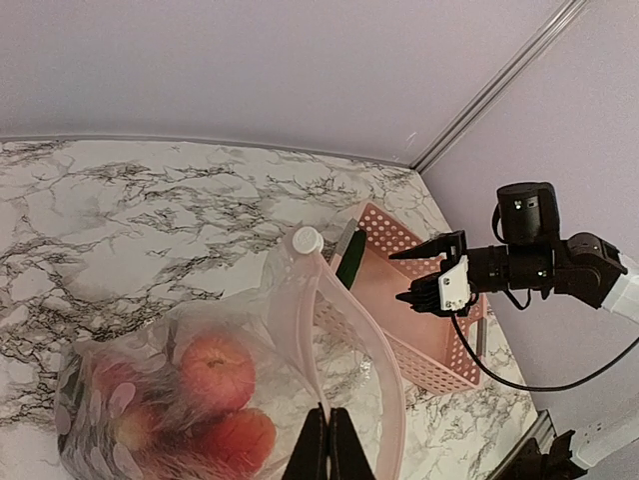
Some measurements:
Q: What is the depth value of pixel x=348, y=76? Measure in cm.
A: Around 56.4cm.
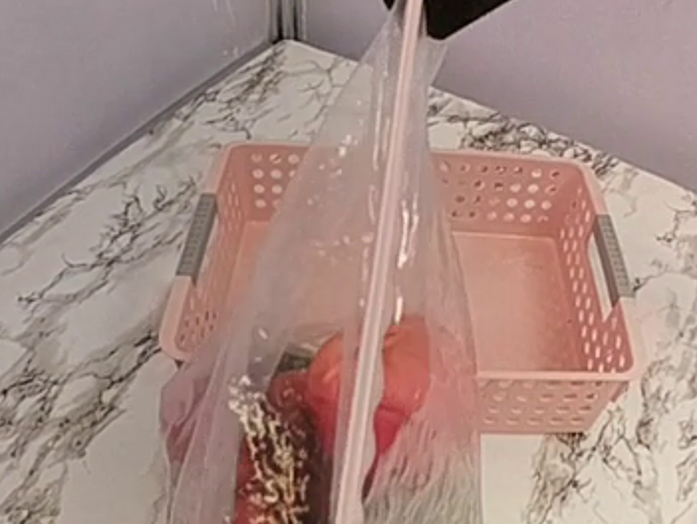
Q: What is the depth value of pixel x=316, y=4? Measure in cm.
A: Around 79.1cm.
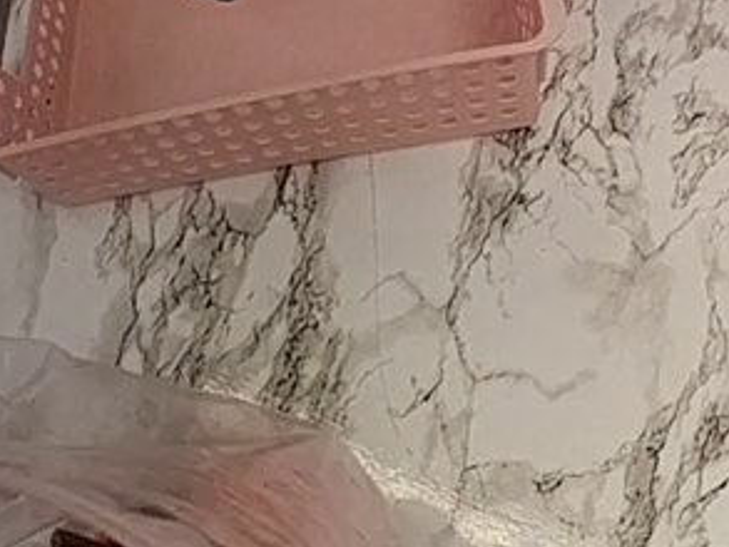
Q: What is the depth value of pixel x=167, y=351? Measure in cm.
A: Around 41.6cm.
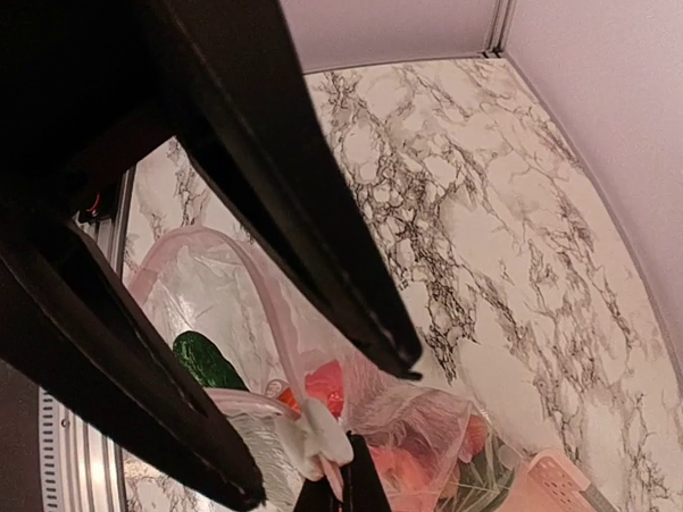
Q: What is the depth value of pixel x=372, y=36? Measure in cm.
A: Around 67.6cm.
